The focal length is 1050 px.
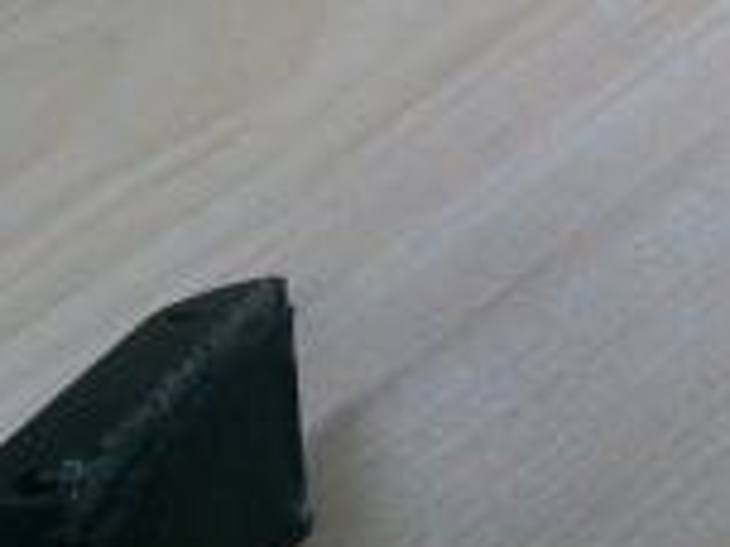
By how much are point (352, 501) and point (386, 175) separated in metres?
0.039

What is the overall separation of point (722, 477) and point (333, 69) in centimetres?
7.0

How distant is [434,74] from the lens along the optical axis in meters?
0.133

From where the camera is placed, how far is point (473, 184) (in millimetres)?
125

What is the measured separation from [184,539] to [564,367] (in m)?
0.049

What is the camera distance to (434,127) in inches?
5.12

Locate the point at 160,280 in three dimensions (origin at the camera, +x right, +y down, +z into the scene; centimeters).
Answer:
(-2.2, 0.1, 12.8)

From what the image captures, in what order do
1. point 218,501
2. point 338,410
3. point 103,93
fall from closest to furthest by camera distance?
point 218,501 → point 338,410 → point 103,93

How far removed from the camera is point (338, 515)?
11.1 cm

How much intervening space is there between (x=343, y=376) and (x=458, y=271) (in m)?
0.017

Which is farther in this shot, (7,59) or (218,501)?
(7,59)

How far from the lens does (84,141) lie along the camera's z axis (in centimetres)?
13.9

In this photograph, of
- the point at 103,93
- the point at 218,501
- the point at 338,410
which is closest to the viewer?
the point at 218,501

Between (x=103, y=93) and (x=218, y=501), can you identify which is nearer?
(x=218, y=501)

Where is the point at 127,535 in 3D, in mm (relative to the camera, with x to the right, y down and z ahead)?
(-14, 16, 71)

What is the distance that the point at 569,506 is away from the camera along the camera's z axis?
106 mm

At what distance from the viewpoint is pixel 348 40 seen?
138 mm

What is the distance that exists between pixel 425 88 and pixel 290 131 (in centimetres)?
1.7

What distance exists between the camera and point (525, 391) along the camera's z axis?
0.368ft

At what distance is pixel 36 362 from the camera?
0.126m

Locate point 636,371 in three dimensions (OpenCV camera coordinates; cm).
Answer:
(2.9, 1.1, 11.0)

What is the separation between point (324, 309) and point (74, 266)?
3.0 centimetres
